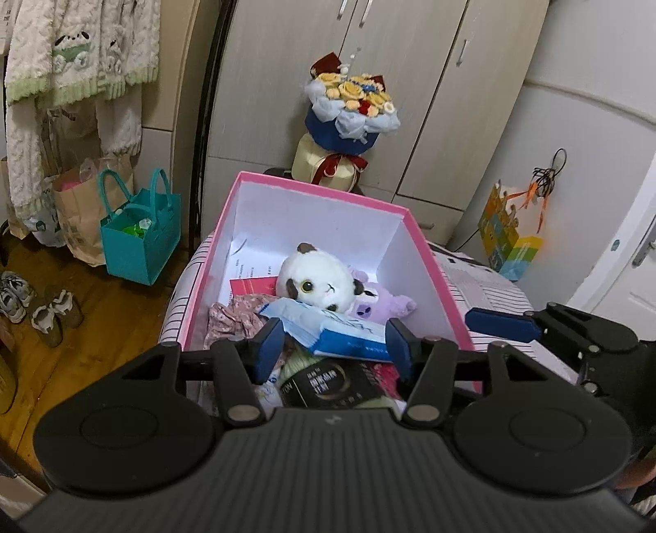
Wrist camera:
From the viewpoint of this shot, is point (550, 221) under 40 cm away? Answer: no
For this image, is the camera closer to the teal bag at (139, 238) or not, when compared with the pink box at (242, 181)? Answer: no
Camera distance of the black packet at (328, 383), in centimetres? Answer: 19.8 cm
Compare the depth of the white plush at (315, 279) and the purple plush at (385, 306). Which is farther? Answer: the purple plush
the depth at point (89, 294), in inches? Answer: 35.9 in
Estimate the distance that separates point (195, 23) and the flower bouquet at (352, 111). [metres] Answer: 0.693 m
